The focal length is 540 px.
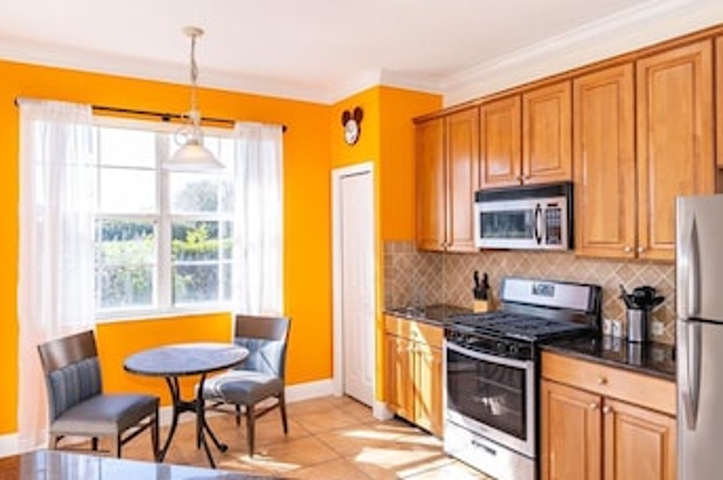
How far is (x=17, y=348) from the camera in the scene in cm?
366

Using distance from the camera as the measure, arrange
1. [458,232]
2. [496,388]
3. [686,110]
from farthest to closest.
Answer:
[458,232] > [496,388] > [686,110]

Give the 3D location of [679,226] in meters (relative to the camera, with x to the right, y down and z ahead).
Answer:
(1.32, -0.06, 2.23)

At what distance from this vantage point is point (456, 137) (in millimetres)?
4045

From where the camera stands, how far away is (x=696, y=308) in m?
2.14

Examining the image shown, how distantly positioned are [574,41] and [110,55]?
320 cm

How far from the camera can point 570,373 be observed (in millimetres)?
2831

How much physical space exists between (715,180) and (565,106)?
3.16 ft

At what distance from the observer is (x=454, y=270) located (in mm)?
4504

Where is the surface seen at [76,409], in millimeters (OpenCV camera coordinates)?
(-1663, 989, 3178)

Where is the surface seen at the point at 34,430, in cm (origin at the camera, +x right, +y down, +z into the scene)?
(-219, 127, 364)

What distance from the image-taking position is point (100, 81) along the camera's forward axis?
155 inches

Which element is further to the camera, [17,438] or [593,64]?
[17,438]

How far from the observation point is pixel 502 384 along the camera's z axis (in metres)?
3.15

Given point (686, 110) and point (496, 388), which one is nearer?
point (686, 110)

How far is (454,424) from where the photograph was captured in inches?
139

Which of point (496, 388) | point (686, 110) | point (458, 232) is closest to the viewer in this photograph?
point (686, 110)

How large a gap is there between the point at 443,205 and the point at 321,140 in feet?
4.55

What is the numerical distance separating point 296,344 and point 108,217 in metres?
1.85

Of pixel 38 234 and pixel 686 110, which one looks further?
pixel 38 234

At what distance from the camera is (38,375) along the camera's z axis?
3.65 m

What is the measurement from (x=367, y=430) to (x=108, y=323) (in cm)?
209

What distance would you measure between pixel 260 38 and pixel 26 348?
2582 mm
